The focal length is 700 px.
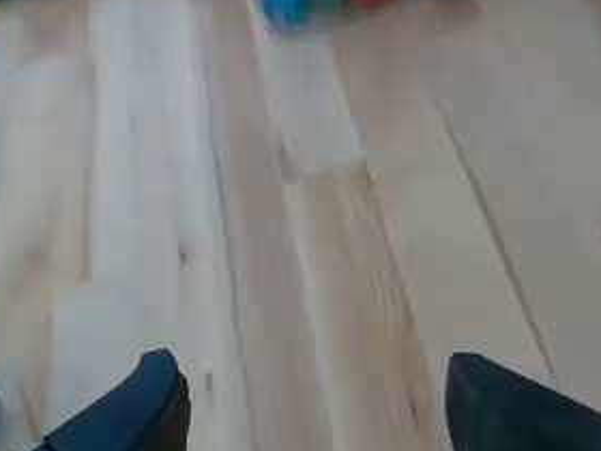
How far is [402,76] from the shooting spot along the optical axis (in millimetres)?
398

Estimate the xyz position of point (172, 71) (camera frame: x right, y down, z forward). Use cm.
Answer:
(-8.4, -9.9, 45.4)

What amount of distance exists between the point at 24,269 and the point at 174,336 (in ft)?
0.36

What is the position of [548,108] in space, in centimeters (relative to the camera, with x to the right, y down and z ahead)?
(12.2, -5.7, 35.7)

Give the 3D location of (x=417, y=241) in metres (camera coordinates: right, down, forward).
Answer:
(0.053, 0.008, 0.328)

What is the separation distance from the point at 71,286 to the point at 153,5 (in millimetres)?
242

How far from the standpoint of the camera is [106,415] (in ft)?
0.26

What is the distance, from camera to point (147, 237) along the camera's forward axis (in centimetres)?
37.0

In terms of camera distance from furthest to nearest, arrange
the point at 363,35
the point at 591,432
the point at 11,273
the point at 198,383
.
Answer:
1. the point at 363,35
2. the point at 11,273
3. the point at 198,383
4. the point at 591,432

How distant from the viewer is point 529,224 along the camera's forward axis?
0.32 metres

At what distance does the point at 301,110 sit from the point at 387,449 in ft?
0.67

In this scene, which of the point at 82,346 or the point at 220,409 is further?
the point at 82,346

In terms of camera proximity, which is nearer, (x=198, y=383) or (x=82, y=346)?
(x=198, y=383)

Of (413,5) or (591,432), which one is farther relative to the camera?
(413,5)

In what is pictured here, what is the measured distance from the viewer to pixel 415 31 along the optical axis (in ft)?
1.37

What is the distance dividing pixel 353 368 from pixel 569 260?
103mm

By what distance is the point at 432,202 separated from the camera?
1.112 feet

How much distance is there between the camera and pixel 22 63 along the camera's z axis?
50.5cm

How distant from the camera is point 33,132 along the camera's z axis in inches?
17.84

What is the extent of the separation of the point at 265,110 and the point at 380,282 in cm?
14.1

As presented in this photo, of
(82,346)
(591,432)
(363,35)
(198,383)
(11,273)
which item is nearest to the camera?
(591,432)

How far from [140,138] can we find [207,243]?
0.10 meters

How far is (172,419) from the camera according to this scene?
0.09m
